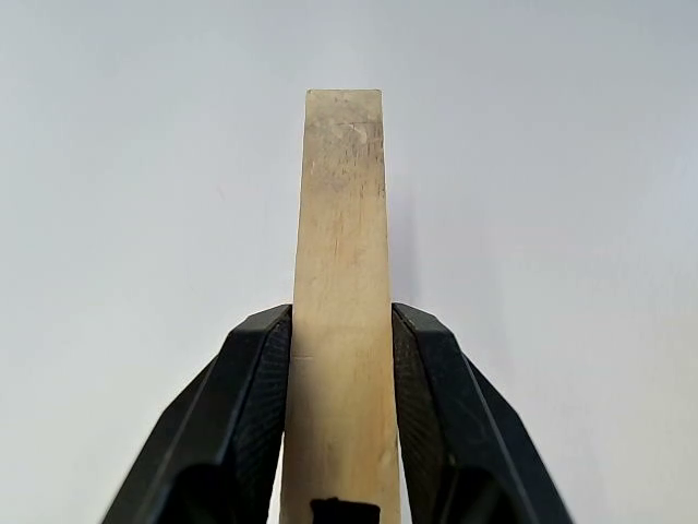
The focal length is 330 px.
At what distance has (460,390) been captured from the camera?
6.0 cm

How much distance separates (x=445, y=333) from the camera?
7.4cm

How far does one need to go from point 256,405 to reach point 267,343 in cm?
1.3

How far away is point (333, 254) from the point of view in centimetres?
9.6

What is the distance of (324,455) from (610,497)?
3.82 inches

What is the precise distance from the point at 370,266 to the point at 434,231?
0.210ft

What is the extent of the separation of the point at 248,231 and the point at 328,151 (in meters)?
0.065

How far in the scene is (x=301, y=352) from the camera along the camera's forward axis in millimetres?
86

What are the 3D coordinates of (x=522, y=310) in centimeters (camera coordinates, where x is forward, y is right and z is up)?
(13.1, 6.9, -1.0)

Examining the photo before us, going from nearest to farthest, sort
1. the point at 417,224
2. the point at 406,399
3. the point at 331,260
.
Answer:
the point at 406,399 → the point at 331,260 → the point at 417,224

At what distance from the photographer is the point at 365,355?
0.085 metres

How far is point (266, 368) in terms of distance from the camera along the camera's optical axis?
0.223ft

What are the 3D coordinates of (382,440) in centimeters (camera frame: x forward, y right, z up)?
(7.8, 0.8, -3.6)

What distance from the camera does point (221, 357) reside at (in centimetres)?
6.6

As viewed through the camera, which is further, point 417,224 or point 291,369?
point 417,224

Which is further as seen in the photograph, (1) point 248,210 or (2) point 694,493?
(1) point 248,210

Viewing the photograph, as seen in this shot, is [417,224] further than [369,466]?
Yes

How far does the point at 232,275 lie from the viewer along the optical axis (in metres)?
0.147

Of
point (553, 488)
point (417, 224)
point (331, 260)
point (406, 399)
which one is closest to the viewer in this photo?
point (553, 488)

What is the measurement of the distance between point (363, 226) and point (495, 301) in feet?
0.226

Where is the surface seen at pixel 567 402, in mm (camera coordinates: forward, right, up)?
(116, 77, -41)

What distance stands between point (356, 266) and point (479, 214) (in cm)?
8.4

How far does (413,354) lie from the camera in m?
0.070
